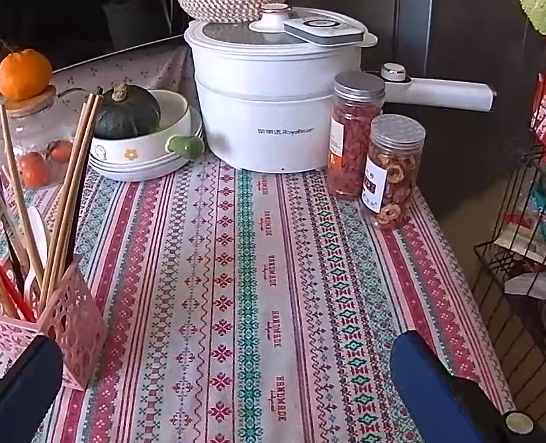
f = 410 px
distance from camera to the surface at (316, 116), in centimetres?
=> About 46.7 cm from the camera.
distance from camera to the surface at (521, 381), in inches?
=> 19.0 in.
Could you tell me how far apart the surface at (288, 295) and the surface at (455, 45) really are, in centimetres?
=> Somewhere around 52.5 cm.
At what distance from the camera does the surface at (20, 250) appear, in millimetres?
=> 289 mm, roughly.
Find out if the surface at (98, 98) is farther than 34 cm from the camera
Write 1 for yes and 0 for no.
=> 0
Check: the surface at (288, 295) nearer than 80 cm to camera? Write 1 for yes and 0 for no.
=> 1
